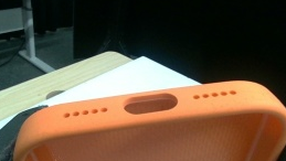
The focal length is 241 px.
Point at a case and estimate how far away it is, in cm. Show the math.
Pixel: (154, 159)
Opposite edges: (13, 158), (276, 158)
Size in pixels = 276 − 13 = 263 px
Actual size ≈ 7.7 cm
Distance from the camera = focal length × actual size / size in pixels = 241 × 7.7 / 263 = 7.1 cm
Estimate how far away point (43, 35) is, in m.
2.155
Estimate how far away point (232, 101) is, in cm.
6.2
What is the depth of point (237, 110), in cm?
6.1
